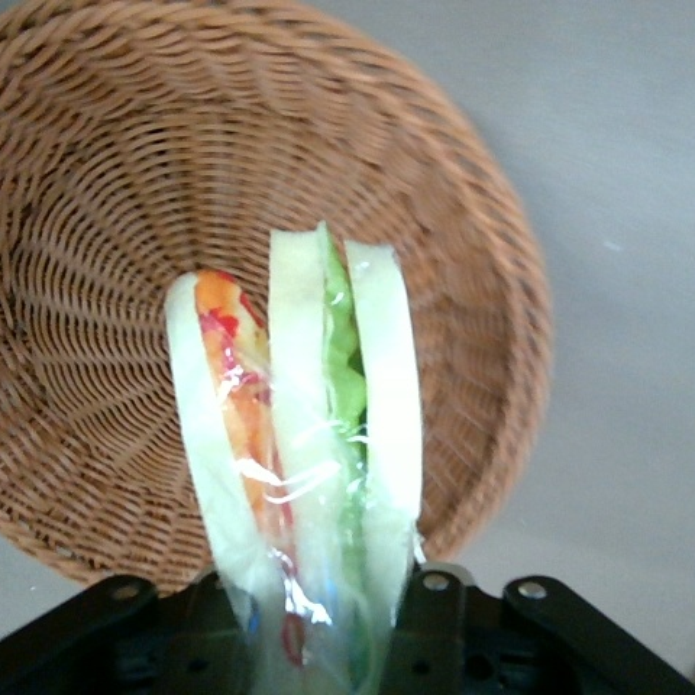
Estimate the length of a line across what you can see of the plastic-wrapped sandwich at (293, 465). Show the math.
Physical size ~ 4.5 cm
Edges: (194, 480), (420, 448)
Size in the image = sqrt((420 - 194)**2 + (480 - 448)**2) = 228 px
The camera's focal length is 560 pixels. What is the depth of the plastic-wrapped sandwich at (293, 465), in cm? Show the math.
Depth = focal length * physical size / size in the image = 560 * 4.5 / 228 = 11.1 cm
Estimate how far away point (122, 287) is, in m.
0.268
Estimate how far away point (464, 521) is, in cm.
26.4
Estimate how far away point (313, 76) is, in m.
0.206
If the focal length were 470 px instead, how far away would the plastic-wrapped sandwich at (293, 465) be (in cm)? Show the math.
Depth = focal length * physical size / size in the image = 470 * 4.5 / 228 = 9.3 cm
